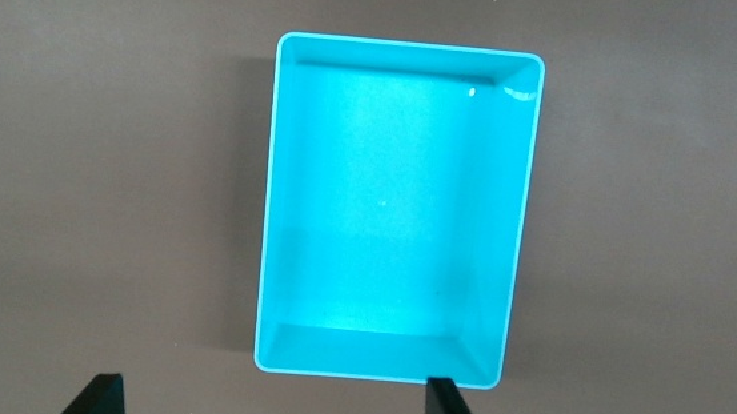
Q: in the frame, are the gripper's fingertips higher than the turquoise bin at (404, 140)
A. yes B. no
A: B
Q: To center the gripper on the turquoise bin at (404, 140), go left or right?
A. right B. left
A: A
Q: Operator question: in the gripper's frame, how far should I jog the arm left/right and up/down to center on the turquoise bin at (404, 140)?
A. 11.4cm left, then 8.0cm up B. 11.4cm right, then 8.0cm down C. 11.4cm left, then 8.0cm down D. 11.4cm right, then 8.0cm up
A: D
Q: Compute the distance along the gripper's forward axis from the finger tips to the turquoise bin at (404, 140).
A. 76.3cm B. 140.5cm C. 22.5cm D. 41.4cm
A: D
